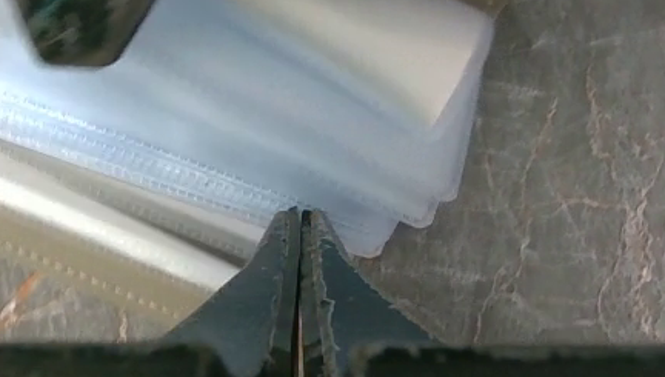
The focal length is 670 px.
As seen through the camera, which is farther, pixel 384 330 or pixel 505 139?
pixel 505 139

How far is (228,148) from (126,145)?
0.90 inches

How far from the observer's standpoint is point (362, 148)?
0.134 m

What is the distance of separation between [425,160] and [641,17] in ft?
0.244

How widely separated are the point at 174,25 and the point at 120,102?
0.078 ft

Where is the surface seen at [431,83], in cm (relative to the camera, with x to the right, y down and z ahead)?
(1.8, -1.9, 11.8)

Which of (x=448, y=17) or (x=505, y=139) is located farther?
(x=505, y=139)

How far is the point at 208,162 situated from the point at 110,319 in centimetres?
4.8

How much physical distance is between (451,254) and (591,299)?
38mm

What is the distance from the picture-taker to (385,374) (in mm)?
33

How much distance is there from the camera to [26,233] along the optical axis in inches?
6.18

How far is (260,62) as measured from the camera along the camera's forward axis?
12.5 cm

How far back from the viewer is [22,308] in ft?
0.522

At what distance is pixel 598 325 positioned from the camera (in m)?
0.172

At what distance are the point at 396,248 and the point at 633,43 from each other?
77 mm

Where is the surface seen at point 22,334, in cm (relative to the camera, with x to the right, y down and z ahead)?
(-7.5, 3.5, 16.0)

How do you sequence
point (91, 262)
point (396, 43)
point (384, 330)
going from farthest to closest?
point (91, 262), point (396, 43), point (384, 330)

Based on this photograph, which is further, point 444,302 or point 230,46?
point 444,302

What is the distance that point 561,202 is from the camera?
0.167m

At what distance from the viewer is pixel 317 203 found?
0.495 ft

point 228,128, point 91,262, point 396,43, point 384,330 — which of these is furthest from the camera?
point 91,262

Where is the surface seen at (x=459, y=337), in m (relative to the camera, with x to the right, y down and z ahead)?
(0.031, 0.037, 0.169)

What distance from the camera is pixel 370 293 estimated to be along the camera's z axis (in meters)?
0.096
